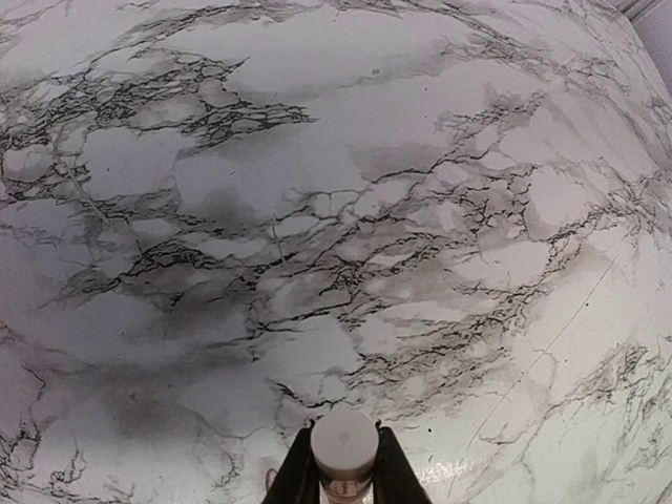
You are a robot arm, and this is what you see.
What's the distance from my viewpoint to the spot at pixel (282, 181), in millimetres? 168 mm
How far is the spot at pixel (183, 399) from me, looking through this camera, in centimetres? 13.7 cm
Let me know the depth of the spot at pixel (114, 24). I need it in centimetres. 16.4 cm
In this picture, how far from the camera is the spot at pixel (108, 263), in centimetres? 14.1 cm
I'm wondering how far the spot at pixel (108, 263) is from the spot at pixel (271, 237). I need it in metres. 0.080 m
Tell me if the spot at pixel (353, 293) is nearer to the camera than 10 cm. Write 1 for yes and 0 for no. 0
